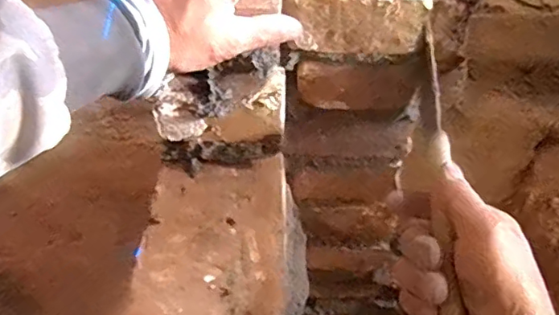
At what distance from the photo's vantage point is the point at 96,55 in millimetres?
344

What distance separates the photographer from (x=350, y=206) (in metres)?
0.605

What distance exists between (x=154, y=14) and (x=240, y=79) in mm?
109

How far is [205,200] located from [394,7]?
0.713ft

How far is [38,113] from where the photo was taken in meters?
0.317

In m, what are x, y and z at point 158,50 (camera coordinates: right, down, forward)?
(-0.081, -0.071, 0.358)

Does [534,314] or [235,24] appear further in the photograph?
[235,24]

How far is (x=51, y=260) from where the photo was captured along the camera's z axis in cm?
84.2

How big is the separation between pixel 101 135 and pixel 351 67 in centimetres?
66.5

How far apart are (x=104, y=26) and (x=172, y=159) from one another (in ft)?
0.500

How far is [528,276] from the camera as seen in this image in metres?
0.315

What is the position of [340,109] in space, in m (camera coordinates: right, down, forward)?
(0.057, -0.045, 0.501)

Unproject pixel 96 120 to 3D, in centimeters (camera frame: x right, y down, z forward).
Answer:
(-34.1, -7.1, 101.7)

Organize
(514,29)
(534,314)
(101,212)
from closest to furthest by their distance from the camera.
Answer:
1. (534,314)
2. (514,29)
3. (101,212)

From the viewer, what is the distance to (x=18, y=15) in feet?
0.980

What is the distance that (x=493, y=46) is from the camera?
2.490 ft

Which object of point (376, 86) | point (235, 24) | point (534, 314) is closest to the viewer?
point (534, 314)

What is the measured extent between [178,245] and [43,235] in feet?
1.782

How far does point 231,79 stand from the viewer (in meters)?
0.450

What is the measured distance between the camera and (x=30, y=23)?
0.990ft

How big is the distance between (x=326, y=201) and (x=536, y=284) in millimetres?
300

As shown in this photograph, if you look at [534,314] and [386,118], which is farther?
[386,118]

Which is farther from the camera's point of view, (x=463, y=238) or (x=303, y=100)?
(x=303, y=100)
